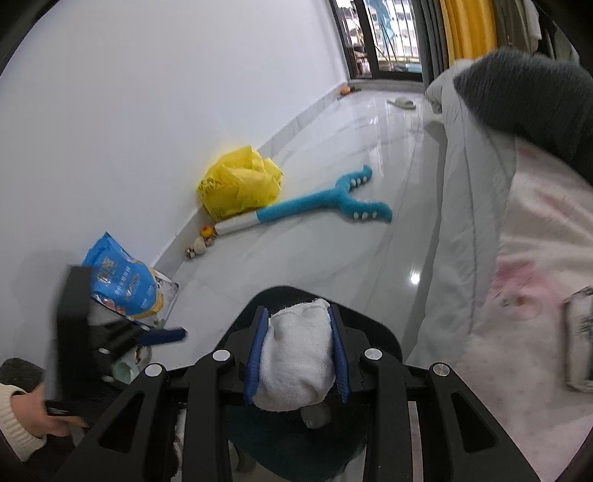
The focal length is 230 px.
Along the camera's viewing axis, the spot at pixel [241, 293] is 66.4 cm out.
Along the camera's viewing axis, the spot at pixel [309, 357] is 8.1 cm out.
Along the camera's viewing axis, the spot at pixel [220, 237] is 86.1 cm out.
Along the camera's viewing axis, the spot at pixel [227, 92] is 81.8 cm out.
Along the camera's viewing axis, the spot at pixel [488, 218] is 15.6 cm out.
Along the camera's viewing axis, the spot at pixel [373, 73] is 163.5 cm out.
